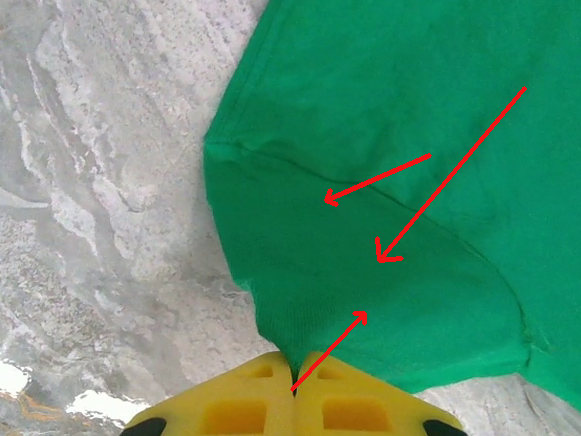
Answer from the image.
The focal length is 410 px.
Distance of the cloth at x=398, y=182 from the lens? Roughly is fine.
23 cm
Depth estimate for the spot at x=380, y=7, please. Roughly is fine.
23 cm
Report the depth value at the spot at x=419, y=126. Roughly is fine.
24 cm
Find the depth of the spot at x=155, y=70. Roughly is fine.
19 cm
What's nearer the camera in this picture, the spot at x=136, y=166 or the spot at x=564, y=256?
the spot at x=136, y=166
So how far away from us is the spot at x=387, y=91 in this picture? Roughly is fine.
23 cm
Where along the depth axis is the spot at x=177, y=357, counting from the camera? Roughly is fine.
20 cm
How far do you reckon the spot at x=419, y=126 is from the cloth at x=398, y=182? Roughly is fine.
4 cm
